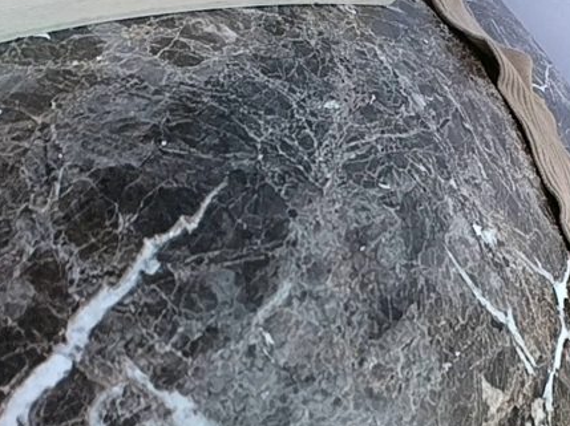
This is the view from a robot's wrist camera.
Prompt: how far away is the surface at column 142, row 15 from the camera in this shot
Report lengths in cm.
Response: 15.2 centimetres

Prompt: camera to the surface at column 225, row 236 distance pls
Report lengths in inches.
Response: 5.0 inches

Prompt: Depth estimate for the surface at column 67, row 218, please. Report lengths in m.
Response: 0.105 metres

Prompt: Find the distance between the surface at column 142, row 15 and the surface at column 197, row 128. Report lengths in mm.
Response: 54 millimetres

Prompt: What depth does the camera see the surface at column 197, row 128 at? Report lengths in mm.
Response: 141 millimetres

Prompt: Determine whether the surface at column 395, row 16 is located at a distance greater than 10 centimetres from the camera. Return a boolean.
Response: True

